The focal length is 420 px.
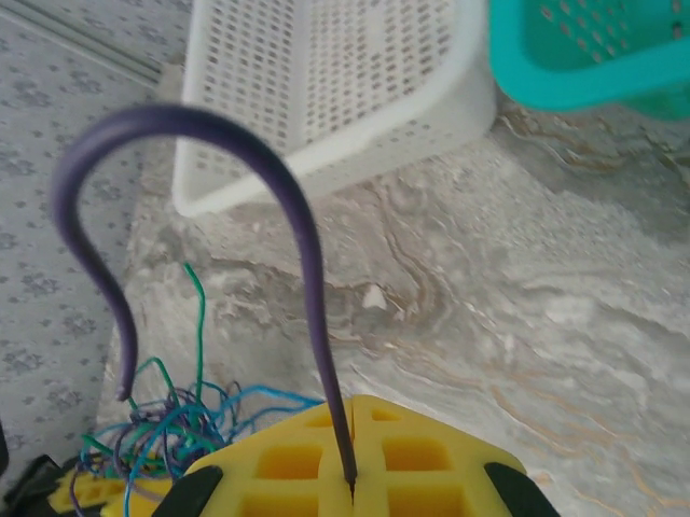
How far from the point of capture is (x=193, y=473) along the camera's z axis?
0.06m

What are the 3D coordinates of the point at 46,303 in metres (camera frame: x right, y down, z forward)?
(-0.468, 0.069, 0.651)

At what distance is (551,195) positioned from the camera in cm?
23.9

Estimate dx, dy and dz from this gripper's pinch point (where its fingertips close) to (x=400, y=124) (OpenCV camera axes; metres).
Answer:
(0.023, -0.096, 0.097)

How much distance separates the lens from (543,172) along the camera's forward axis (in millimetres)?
244

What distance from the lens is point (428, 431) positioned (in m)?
0.07

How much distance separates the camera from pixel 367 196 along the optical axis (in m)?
0.34

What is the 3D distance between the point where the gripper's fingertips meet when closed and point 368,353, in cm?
21.7

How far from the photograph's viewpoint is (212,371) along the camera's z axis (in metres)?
0.44

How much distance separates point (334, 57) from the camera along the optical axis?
390mm

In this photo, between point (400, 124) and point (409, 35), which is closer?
point (400, 124)

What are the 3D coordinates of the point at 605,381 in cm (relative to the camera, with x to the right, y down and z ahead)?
(12.7, 6.0, 20.4)

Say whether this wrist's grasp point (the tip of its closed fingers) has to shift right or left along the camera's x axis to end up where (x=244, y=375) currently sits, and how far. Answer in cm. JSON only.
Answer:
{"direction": "left", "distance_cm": 9.9}

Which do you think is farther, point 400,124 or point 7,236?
point 7,236

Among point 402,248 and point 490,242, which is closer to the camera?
point 490,242

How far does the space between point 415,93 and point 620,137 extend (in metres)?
0.12

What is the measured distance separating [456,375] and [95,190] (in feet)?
2.29

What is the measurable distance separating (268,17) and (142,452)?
1.290 ft

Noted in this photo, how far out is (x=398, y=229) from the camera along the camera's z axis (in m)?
0.31

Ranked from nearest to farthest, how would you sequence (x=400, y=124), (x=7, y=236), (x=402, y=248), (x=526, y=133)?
1. (x=400, y=124)
2. (x=526, y=133)
3. (x=402, y=248)
4. (x=7, y=236)

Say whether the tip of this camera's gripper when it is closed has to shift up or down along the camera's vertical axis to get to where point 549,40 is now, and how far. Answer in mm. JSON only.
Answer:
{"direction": "up", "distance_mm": 121}

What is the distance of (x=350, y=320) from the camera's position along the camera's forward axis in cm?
32.4

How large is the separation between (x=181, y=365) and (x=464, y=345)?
0.36 m

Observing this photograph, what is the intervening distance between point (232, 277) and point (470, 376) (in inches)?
11.18

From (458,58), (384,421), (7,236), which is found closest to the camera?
(384,421)

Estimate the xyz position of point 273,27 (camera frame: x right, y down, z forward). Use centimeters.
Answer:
(-7.2, -23.0, 41.4)

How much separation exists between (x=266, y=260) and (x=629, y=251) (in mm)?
300
